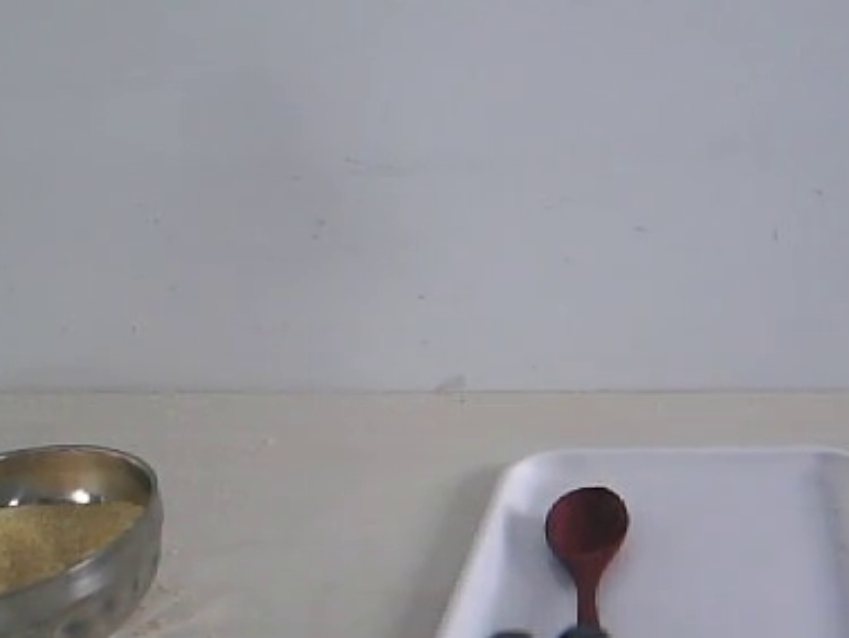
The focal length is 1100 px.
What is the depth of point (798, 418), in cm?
65.2
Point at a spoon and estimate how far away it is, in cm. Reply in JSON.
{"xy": [587, 526], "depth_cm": 53.7}
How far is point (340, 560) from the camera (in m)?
0.554
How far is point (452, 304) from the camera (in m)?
0.696
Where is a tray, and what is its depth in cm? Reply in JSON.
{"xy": [755, 616], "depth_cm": 48.3}
